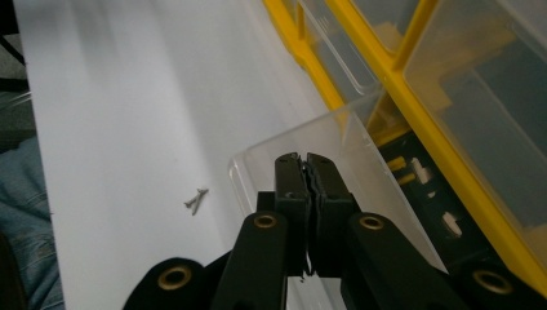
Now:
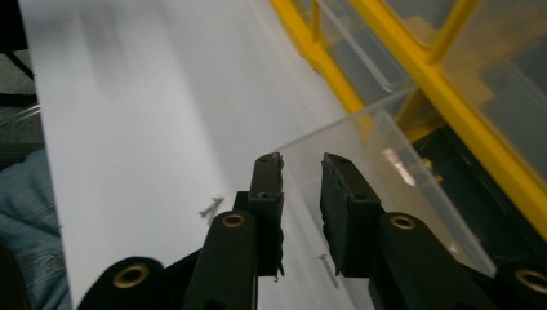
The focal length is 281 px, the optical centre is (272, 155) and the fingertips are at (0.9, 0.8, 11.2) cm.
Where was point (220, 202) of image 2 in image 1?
[205, 193]
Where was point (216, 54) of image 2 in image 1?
[206, 48]
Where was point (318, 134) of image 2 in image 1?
[300, 130]
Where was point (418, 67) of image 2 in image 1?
[385, 73]
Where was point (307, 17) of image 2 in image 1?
[294, 14]
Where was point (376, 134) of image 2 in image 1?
[349, 134]
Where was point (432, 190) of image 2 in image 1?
[393, 192]
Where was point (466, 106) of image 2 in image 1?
[425, 113]
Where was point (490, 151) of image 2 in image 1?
[444, 157]
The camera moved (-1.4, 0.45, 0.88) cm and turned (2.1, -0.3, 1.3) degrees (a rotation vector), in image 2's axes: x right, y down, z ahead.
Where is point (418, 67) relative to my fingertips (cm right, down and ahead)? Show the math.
In image 1: (385, 73)
Lens distortion: small
Without the rotation = (385, 73) rotated by (-2.1, 0.3, -1.3) degrees = (384, 81)
Disparity in x = 384 - 418 = -34 px
Pixels from centre = 384 - 272 = 112 px
Depth = (focal length × move right - pixels from centre × move ahead) / disparity = (281 × (-1.4) - 112 × 0.88) / (-34) = (-393.4 - 98.56) / (-34) = -491.96 / (-34) = 14.5 cm
Right of the camera = (x - centre x) × depth / focal length = (418 - 272) × 14.5 / 281 = 7.5 cm
Down from the camera = (y - centre y) × depth / focal length = (67 - 155) × 14.5 / 281 = -4.5 cm
From the fingertips = (right, down, depth) - fingertips = (7.5, -4.5, 14.5) - (0.9, 0.8, 11.2) = (6.6, -5.3, 3.3) cm
Between the fingers? no
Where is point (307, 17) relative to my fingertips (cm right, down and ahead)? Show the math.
In image 1: (294, 14)
Lens distortion: small
Without the rotation = (294, 14) rotated by (-2.1, 0.3, -1.3) degrees = (292, 26)
Disparity in x = 292 - 307 = -15 px
Pixels from centre = 292 - 272 = 20 px
Depth = (focal length × move right - pixels from centre × move ahead) / disparity = (281 × (-1.4) - 20 × 0.88) / (-15) = (-393.4 - 17.6) / (-15) = -411 / (-15) = 27.4 cm
Right of the camera ≈ 3.5 cm
Down from the camera ≈ -13.6 cm
From the fingertips = (right, down, depth) - fingertips = (3.5, -13.6, 27.4) - (0.9, 0.8, 11.2) = (2.6, -14.4, 16.2) cm
Between the fingers? no
